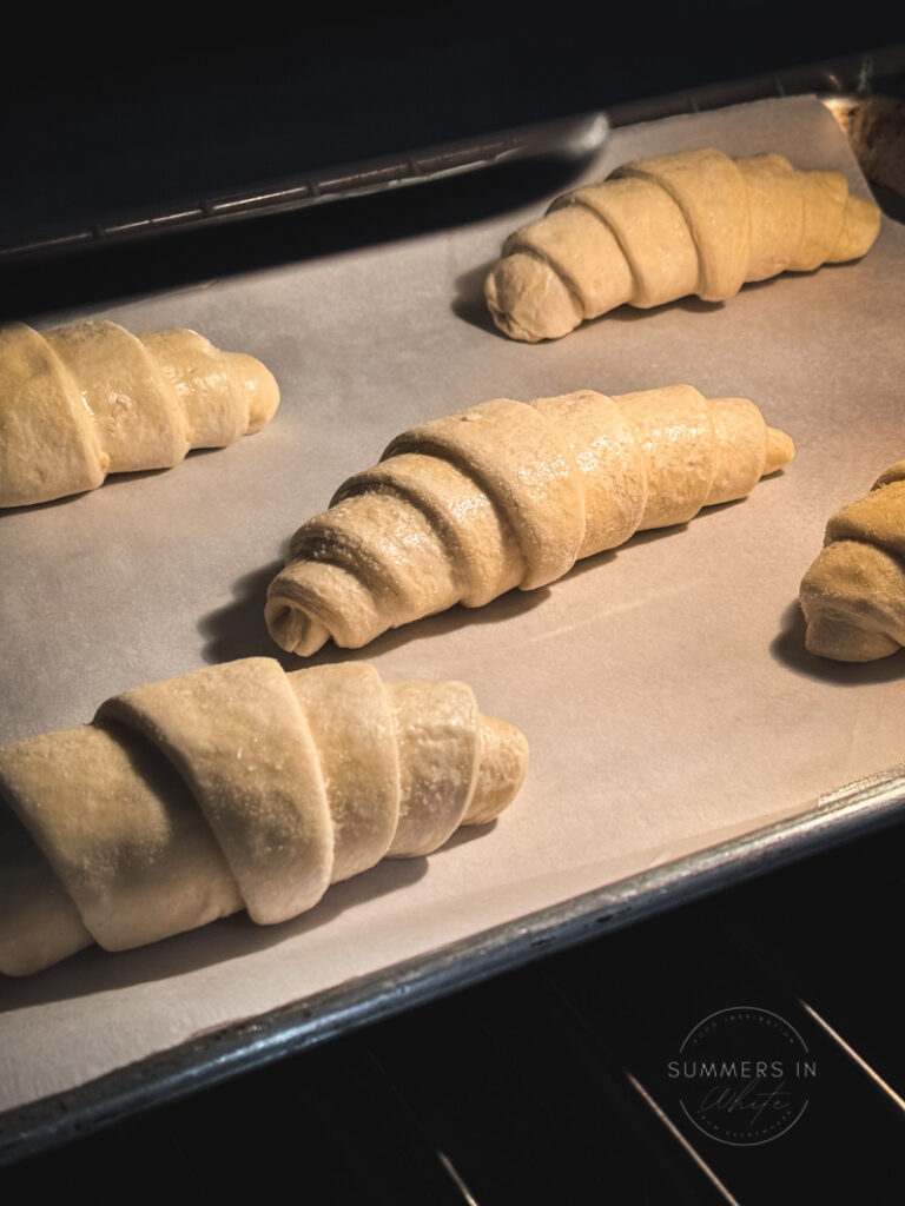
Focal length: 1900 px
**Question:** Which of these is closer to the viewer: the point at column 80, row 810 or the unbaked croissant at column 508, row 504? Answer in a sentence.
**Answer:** In the depth comparison of the point at column 80, row 810 and the unbaked croissant at column 508, row 504, the closer one is the point at column 80, row 810.

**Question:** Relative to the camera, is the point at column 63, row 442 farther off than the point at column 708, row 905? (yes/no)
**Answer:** Yes

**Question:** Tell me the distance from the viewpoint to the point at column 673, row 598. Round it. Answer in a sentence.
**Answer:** The camera is separated from the point at column 673, row 598 by 18 in.

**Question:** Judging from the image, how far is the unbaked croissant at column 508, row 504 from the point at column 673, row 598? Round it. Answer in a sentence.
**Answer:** Taking depth into account, the unbaked croissant at column 508, row 504 and the point at column 673, row 598 are 2 in apart.

